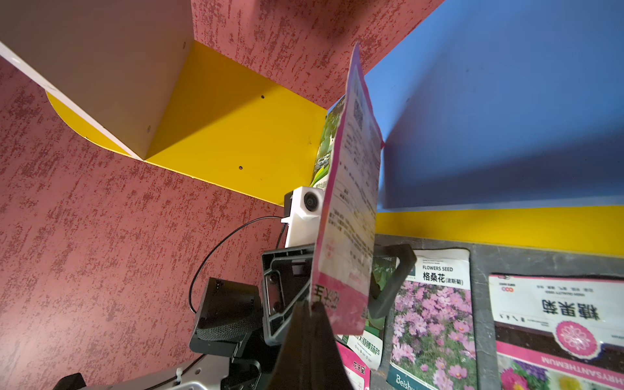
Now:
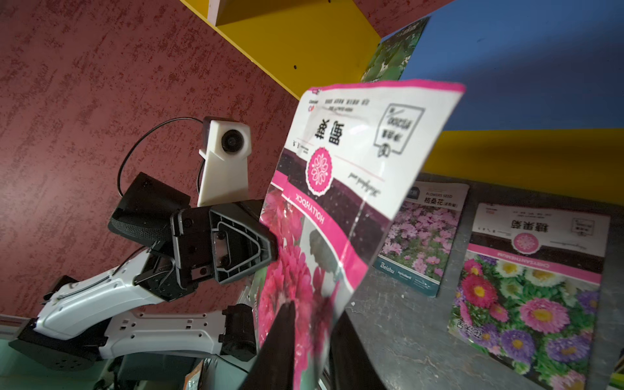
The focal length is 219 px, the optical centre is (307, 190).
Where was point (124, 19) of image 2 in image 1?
[96, 161]
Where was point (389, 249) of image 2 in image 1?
[400, 353]
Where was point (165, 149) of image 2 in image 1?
[146, 270]
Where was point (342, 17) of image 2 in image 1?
[280, 107]
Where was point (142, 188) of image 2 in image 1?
moved
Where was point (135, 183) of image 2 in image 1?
moved
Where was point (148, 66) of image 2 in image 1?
[122, 195]
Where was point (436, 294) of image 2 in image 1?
out of view
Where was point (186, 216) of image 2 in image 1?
moved
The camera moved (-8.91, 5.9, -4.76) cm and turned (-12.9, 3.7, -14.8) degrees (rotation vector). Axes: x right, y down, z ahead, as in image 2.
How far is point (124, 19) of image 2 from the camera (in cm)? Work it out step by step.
Same point in image 1: (96, 161)
Lens distortion: small, but non-square pixels can throw off triangulation
Depth by eye ≈ 55.5 cm
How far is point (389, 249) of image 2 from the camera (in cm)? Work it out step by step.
Same point in image 1: (400, 353)
Lens distortion: small, but non-square pixels can throw off triangulation
Depth by eye ≈ 39.0 cm
